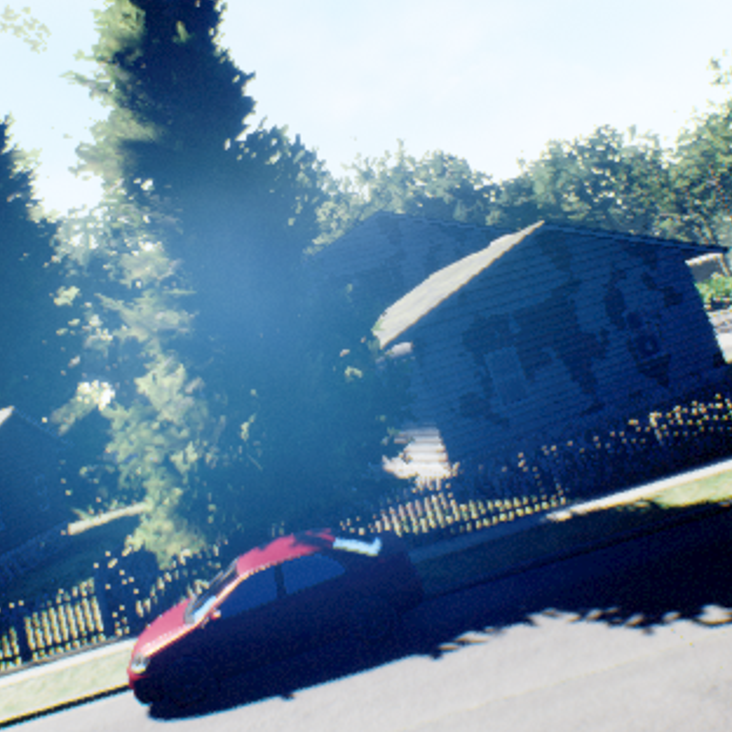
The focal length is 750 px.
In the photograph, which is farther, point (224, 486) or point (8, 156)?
point (8, 156)

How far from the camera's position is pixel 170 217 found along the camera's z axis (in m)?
17.9

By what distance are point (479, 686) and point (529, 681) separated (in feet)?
2.06

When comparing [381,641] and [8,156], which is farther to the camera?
[8,156]

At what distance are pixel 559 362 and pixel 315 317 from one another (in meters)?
9.06

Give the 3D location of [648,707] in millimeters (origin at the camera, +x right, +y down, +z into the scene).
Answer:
(2847, 3385, 8921)

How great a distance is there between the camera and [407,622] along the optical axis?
44.2 ft

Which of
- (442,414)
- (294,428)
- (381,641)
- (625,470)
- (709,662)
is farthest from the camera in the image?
(442,414)

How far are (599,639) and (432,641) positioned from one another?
2577 millimetres

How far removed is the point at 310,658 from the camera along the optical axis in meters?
13.1

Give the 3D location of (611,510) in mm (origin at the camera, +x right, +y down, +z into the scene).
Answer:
(4726, 2641, 16184)

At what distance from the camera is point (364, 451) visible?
57.1 feet

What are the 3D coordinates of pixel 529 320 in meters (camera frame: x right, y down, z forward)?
(4.63, -1.51, 22.53)

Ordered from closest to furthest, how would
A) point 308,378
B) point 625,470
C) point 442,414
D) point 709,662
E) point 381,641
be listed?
1. point 709,662
2. point 381,641
3. point 308,378
4. point 625,470
5. point 442,414

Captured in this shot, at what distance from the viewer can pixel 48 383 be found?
39.4 m

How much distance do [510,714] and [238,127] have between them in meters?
13.7

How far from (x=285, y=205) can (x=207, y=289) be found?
3.70 m

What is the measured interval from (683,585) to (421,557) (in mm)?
6028

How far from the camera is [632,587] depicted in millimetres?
12258

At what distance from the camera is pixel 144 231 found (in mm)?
16230

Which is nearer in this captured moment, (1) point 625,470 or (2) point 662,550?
(2) point 662,550

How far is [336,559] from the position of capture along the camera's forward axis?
12971 millimetres

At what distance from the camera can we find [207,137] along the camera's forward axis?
16370 millimetres
